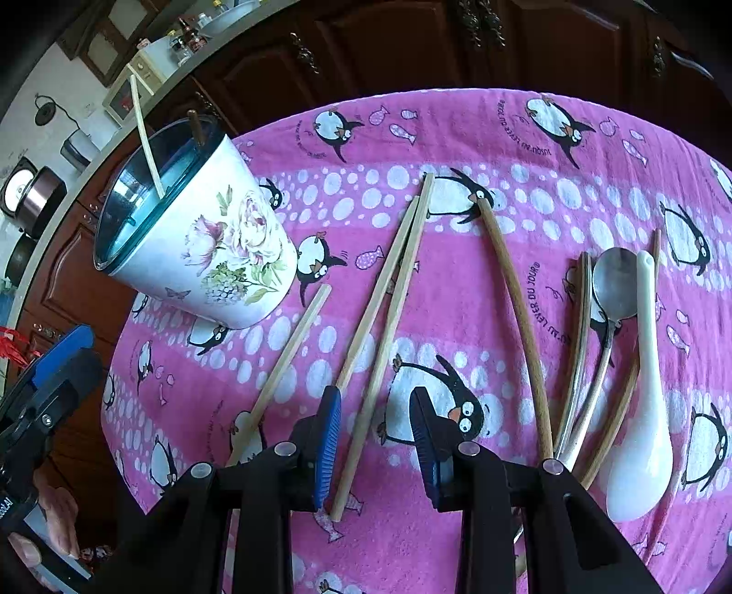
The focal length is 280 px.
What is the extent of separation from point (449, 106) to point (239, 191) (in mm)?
172

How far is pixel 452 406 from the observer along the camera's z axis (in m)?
0.129

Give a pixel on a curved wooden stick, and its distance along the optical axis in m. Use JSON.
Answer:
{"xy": [524, 320], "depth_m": 0.127}

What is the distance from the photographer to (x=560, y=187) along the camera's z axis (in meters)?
0.146

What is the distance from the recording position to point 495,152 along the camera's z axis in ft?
0.543

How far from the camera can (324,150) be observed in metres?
0.227

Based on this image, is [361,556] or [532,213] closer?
[361,556]

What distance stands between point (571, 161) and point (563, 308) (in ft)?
0.380

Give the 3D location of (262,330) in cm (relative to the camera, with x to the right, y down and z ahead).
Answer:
(-7.6, 0.4, 19.3)

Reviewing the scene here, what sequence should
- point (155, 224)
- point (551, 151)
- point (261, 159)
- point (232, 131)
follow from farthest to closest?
point (232, 131), point (261, 159), point (551, 151), point (155, 224)

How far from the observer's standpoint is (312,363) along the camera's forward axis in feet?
0.545

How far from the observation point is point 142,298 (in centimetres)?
29.5

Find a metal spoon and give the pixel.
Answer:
(613, 283)

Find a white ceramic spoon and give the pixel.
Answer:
(645,411)

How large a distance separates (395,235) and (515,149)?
0.116 m

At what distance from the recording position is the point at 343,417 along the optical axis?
14.6 cm

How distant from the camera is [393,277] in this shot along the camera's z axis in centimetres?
17.1

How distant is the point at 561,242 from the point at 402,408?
139 millimetres

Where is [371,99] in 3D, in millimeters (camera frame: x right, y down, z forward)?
(2, -204, 195)

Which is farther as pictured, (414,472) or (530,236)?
(530,236)
